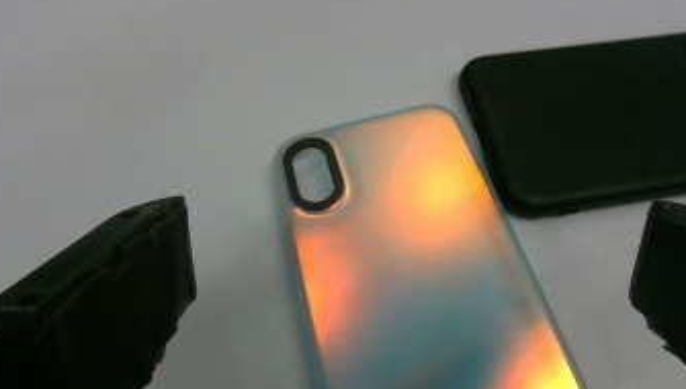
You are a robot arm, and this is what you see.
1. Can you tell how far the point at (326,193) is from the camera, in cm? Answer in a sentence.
The depth of the point at (326,193) is 16.2 centimetres.
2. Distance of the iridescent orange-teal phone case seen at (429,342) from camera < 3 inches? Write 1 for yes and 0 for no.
0
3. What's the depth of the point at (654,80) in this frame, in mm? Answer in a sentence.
In this image, the depth of the point at (654,80) is roughly 177 millimetres.
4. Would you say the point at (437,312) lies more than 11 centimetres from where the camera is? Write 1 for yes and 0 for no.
1
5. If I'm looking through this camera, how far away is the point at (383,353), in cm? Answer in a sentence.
The point at (383,353) sits 13.5 centimetres from the camera.
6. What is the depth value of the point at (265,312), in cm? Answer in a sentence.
The camera is separated from the point at (265,312) by 15.2 centimetres.
